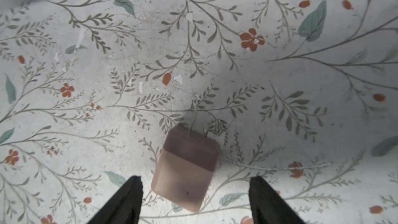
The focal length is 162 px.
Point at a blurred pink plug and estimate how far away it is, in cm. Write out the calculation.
Pixel: (185, 168)
Edges: (159, 156), (212, 178)
Size in pixels = √((212 − 159)² + (178 − 156)²) = 57 px
True size ≈ 4.0 cm
Depth = focal length × true size ÷ size in pixels = 162 × 4.0 ÷ 57 = 11.4 cm
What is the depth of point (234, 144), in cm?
13.6
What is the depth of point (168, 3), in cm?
14.8
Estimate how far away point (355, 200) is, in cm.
12.3
